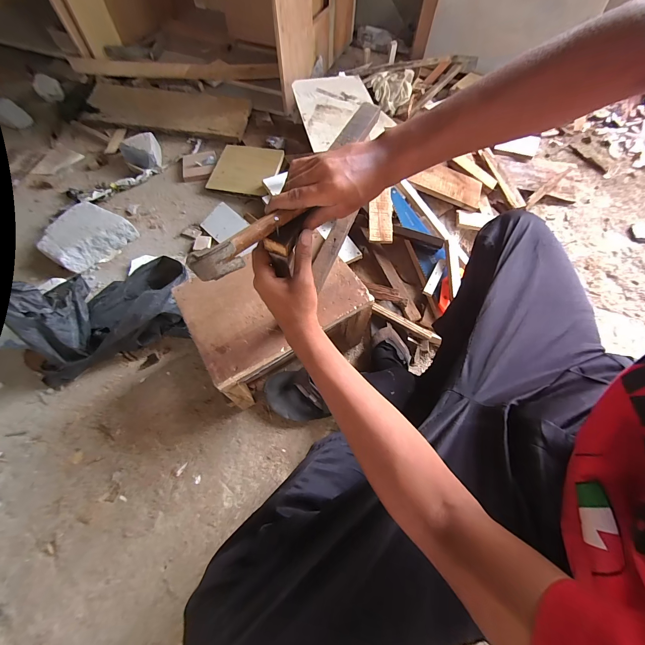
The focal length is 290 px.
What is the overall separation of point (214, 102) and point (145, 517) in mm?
1352

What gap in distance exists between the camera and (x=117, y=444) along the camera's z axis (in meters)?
0.633

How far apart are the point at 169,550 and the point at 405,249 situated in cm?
87.3

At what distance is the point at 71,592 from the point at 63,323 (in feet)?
1.676

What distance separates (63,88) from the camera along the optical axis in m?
1.215

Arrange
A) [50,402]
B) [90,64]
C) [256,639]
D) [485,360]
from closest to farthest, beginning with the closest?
[256,639] < [485,360] < [50,402] < [90,64]

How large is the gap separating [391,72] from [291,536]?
1.393 m

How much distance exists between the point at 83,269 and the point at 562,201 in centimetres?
153.0

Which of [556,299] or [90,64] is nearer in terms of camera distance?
[556,299]

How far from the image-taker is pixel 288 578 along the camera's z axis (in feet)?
1.034

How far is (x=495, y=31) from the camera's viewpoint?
129.8 centimetres

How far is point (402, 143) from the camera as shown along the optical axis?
31.9 cm

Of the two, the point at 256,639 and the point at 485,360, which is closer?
the point at 256,639

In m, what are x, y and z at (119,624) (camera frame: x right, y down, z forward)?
(-0.348, 0.515, 0.498)

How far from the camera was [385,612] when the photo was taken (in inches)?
12.10

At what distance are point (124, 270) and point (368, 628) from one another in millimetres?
946

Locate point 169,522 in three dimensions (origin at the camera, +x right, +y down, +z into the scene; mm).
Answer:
(-297, 388, 567)

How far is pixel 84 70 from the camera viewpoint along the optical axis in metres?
1.166

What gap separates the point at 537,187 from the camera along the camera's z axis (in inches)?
38.71

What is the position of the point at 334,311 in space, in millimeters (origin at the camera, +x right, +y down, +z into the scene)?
(23, -20, 540)

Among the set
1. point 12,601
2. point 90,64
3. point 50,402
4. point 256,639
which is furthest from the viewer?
point 90,64

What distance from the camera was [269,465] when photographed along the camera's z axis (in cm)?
61.4

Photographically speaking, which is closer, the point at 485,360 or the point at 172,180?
the point at 485,360
